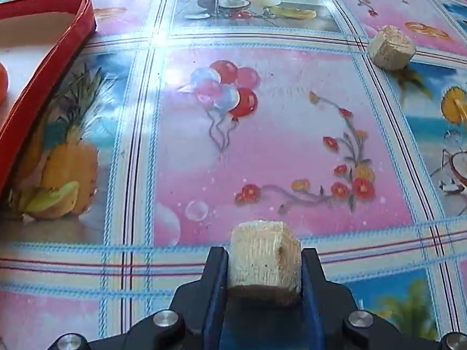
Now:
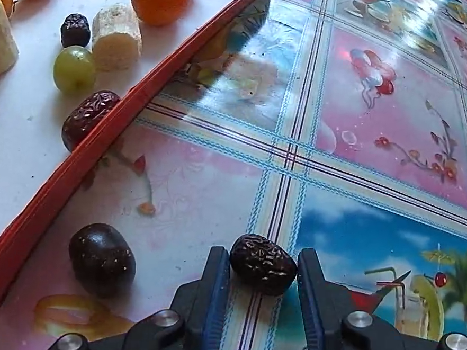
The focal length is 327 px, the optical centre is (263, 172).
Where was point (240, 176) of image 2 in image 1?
[77, 317]
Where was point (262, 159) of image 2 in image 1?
[96, 288]
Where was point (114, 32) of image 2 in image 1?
out of view
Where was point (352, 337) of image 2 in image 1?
on the gripper
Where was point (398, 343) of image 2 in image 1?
on the gripper
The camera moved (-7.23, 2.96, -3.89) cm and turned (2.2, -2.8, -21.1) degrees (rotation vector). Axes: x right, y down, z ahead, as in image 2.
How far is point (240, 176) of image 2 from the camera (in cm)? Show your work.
In image 1: (77, 317)
Lens distortion: too large to triangulate
Estimated depth ≈ 14.3 cm
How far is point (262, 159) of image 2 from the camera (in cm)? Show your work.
In image 1: (96, 288)
Lens distortion: too large to triangulate
Estimated depth ≈ 15.1 cm
